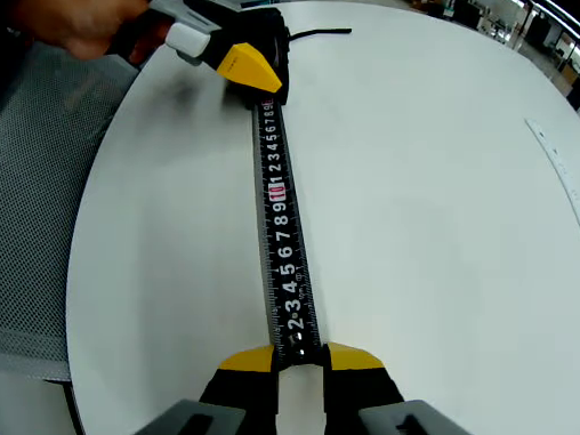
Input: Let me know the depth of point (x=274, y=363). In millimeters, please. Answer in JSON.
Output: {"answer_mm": 90}
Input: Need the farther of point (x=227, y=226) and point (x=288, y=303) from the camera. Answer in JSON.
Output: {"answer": "point (x=227, y=226)"}
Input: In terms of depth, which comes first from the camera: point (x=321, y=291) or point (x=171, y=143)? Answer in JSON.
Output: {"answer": "point (x=321, y=291)"}
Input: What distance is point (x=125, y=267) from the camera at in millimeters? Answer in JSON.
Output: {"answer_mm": 144}
